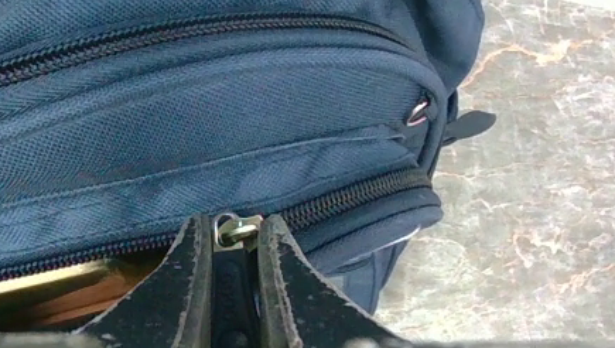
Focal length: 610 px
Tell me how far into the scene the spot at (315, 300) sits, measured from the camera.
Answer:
About 9 centimetres.
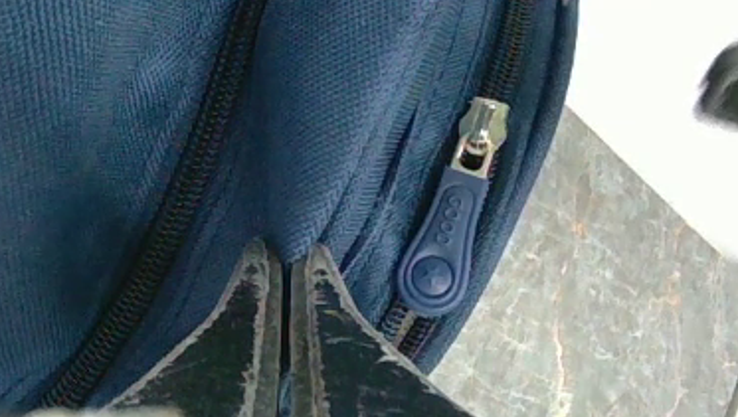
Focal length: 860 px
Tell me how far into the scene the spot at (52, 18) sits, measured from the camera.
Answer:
About 11 centimetres.
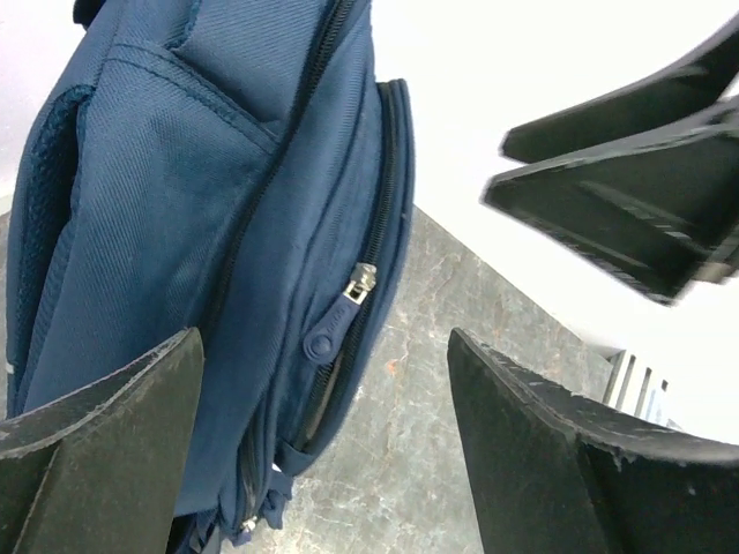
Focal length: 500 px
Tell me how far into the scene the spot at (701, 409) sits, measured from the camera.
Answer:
About 78 centimetres.
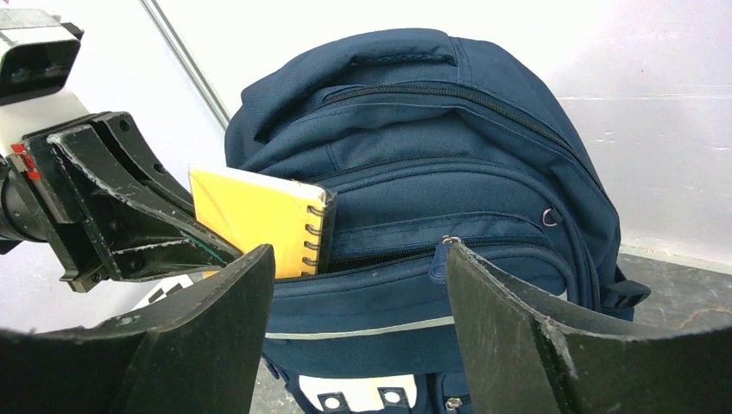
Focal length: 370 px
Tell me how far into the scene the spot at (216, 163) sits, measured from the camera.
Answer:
About 98 centimetres.
